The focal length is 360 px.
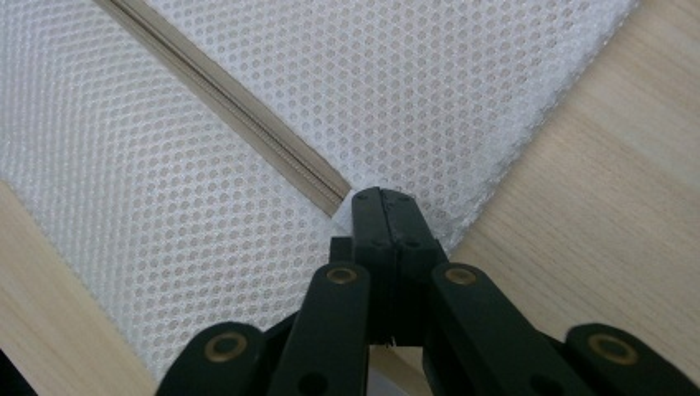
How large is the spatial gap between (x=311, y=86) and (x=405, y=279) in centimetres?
7.6

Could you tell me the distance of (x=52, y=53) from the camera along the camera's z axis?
0.457 ft

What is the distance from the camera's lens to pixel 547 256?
0.339 ft

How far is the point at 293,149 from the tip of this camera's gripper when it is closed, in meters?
0.036

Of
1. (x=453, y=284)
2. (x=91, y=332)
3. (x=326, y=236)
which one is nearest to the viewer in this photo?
(x=453, y=284)

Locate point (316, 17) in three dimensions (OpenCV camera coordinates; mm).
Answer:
(-11, -61, 122)

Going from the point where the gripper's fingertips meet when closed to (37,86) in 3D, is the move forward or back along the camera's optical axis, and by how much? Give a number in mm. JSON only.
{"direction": "forward", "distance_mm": 26}

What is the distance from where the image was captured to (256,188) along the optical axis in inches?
4.72

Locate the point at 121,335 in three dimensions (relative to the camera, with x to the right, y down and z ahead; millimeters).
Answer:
(-79, 48, 123)

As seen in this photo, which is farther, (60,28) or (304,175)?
(60,28)

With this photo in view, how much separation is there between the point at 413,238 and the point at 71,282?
5.04 inches

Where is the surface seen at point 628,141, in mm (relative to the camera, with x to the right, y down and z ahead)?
(80, -16, 102)

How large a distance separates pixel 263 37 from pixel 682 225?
140 mm

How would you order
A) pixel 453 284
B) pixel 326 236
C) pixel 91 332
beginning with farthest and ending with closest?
pixel 91 332
pixel 326 236
pixel 453 284

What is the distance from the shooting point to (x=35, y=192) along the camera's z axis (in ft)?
0.441

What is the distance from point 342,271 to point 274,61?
0.280 ft

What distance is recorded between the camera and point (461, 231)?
0.105m

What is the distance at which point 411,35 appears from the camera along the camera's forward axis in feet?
0.380

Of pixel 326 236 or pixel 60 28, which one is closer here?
pixel 326 236

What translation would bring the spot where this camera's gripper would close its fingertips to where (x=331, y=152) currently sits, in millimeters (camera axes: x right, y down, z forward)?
(-15, -21, 2)

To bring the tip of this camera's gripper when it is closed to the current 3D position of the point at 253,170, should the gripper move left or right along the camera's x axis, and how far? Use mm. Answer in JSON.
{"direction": "left", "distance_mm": 41}

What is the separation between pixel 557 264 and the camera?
103 mm

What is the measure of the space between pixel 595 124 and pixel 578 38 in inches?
1.03

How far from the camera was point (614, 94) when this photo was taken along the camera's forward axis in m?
0.104

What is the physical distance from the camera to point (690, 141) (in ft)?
0.328

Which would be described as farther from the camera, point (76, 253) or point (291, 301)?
point (76, 253)
